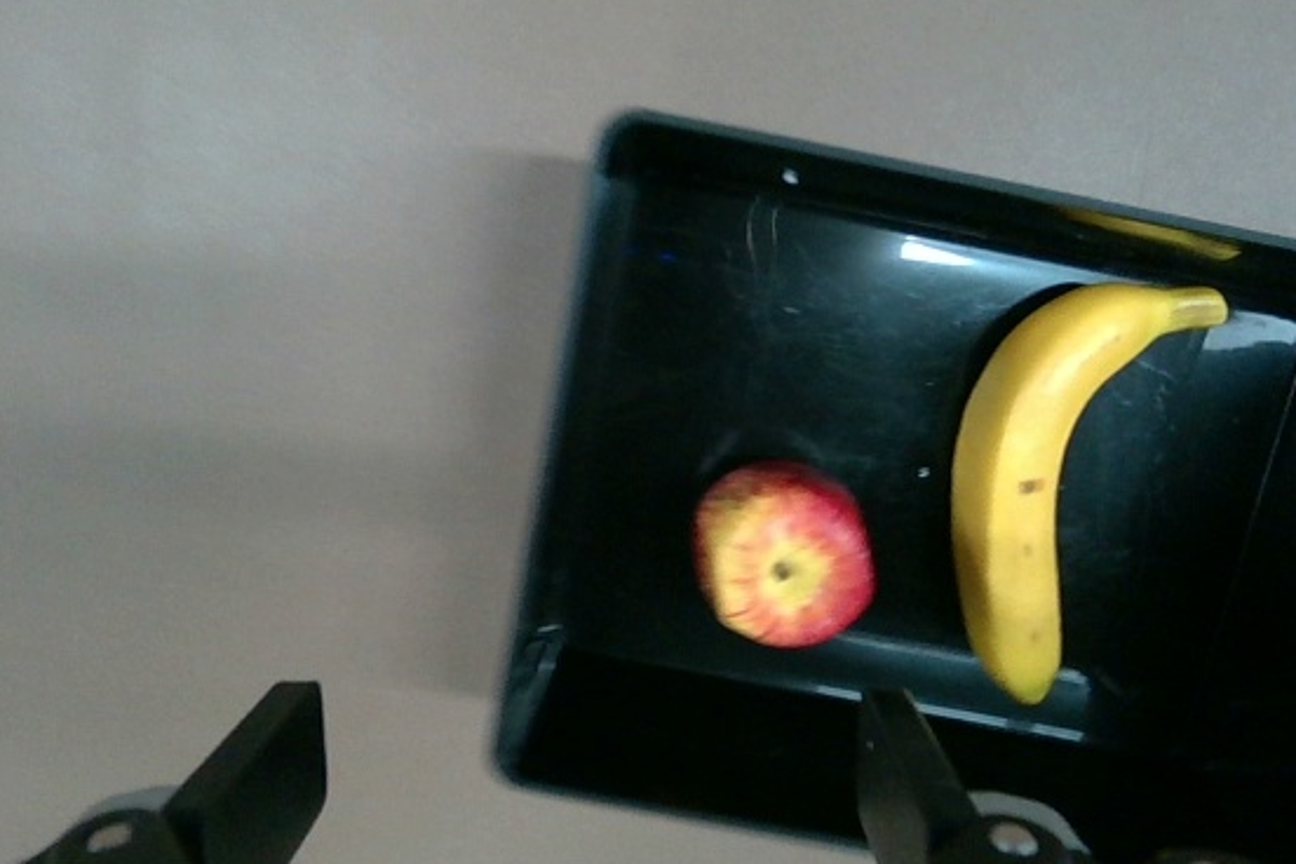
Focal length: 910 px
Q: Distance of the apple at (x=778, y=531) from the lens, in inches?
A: 13.6 in or so.
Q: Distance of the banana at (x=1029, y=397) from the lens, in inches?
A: 14.1 in or so.
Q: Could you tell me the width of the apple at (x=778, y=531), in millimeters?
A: Around 67 mm across.
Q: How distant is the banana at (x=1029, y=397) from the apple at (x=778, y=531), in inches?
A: It comes to 4.5 in.
